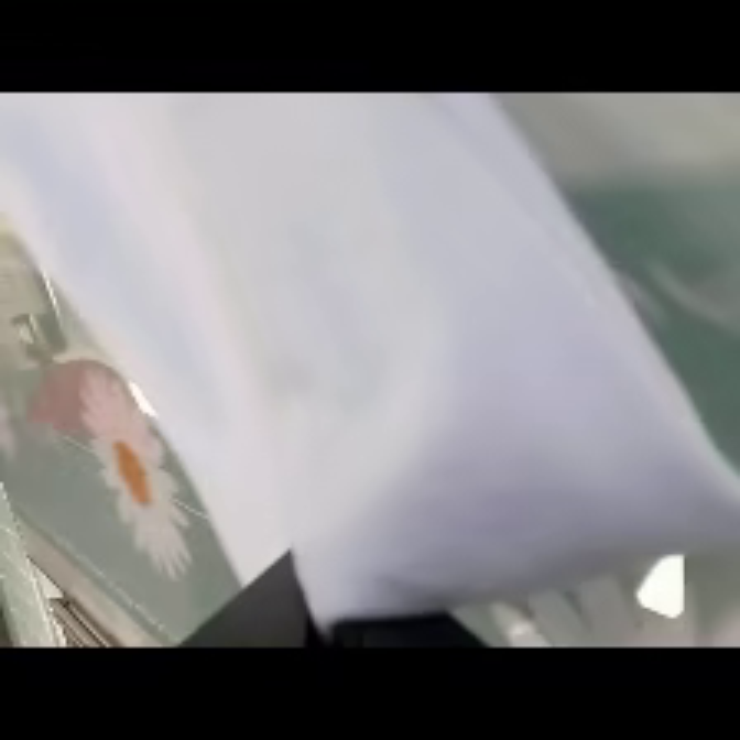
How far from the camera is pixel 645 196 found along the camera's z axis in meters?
0.138

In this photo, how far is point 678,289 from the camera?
0.139 meters

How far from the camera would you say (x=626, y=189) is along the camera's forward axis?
5.53 inches
